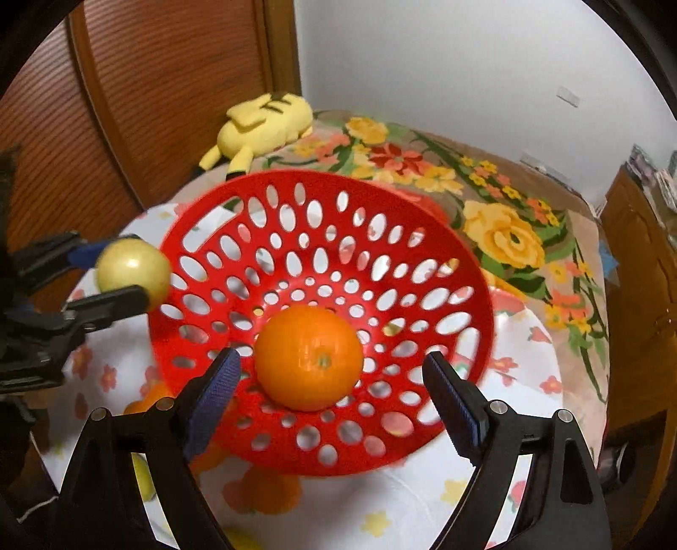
### To grasp the single orange at pixel (309, 358), what opening width is needed, in m?
Around 0.073 m

### depth from camera for the single orange at pixel (309, 358)
Report lengths in m.
Around 0.147 m

